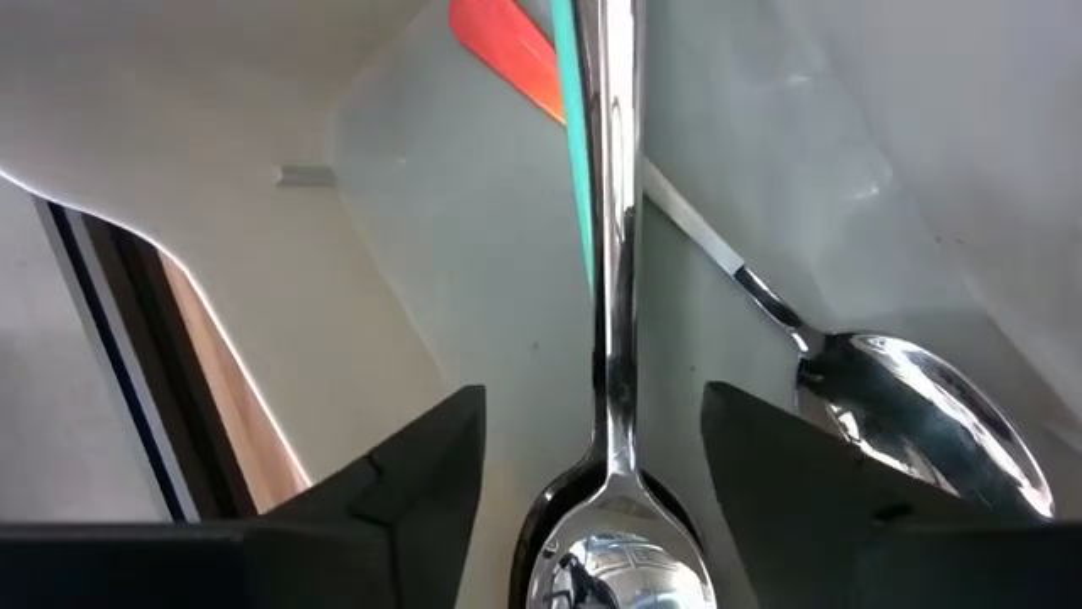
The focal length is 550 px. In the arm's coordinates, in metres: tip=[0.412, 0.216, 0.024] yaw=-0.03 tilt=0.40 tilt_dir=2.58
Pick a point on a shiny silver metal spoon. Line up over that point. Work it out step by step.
Shiny silver metal spoon: at (604, 339)
Spot straight below the gripper: (599, 401)
Error right in the image ≈ 0.002 m
Error up in the image ≈ 0.013 m
Image right, in the arm's axes = (cos(yaw), sin(yaw)) = (cos(-0.03), sin(-0.03)) = (1.000, -0.030)
Image up, in the arm's axes = (-sin(yaw), cos(yaw)) = (0.030, 1.000)
Move = error right × image right + error up × image up = 0.002 × (1.000, -0.030) + 0.013 × (0.030, 1.000) = (0.002, 0.013) m
Goal = tip + move = (0.412, 0.216) + (0.002, 0.013) = (0.414, 0.229) m
Distance to move = √(0.002² + 0.013²) = 0.013 m
Lined up to begin with (within 0.02 m)? 0.013 < 0.02, so yes
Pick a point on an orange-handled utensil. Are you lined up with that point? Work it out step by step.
Orange-handled utensil: at (506, 41)
Spot straight below the gripper: (599, 401)
Error right in the image ≈ -0.029 m
Error up in the image ≈ 0.080 m
Image right, in the arm's axes = (cos(yaw), sin(yaw)) = (cos(-0.03), sin(-0.03)) = (1.000, -0.030)
Image up, in the arm's axes = (-sin(yaw), cos(yaw)) = (0.030, 1.000)
Move = error right × image right + error up × image up = -0.029 × (1.000, -0.030) + 0.080 × (0.030, 1.000) = (-0.027, 0.081) m
Goal = tip + move = (0.412, 0.216) + (-0.027, 0.081) = (0.385, 0.297) m
Distance to move = √((-0.027)² + 0.081²) = 0.085 m
Lined up (within 0.02 m)? 0.085 ≥ 0.02, so no
